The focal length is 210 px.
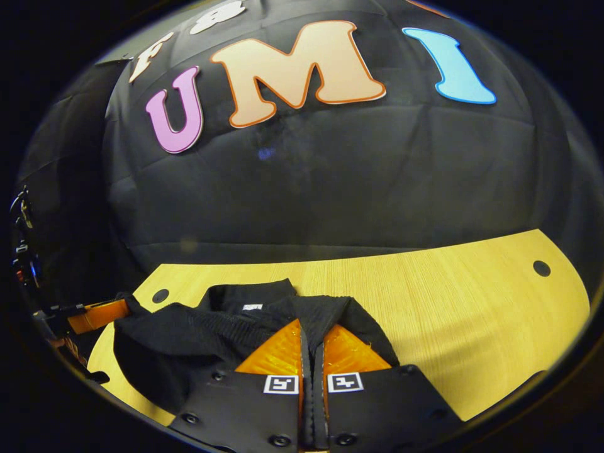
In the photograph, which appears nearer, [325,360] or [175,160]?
[325,360]

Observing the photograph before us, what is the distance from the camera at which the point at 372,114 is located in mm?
365

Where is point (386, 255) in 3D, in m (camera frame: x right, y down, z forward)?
(0.156, 0.058, 0.355)

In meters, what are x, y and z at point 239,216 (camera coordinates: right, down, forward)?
(-0.169, -0.033, 0.547)

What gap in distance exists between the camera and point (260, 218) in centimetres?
53.7

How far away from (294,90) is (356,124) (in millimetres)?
168

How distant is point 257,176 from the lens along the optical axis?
490mm

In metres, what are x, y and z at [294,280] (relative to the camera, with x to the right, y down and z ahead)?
(-0.014, 0.105, 0.348)

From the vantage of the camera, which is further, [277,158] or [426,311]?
[277,158]

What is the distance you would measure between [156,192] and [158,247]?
0.866ft

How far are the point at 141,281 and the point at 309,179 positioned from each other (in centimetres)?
99.9

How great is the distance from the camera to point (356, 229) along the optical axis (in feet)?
1.583

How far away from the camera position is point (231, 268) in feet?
1.390

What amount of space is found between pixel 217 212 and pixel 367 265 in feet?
1.412

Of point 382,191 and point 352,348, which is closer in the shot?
point 352,348

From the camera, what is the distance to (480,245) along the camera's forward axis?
302mm

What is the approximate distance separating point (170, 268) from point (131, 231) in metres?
0.503

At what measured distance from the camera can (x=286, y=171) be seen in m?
0.470

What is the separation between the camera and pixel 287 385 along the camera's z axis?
56mm

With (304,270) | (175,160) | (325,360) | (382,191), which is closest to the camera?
(325,360)

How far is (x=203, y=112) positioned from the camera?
1.429 ft

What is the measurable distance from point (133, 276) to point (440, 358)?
1.182 m

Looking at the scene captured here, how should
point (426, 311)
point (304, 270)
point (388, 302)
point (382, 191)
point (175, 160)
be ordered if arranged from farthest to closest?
1. point (175, 160)
2. point (382, 191)
3. point (304, 270)
4. point (388, 302)
5. point (426, 311)
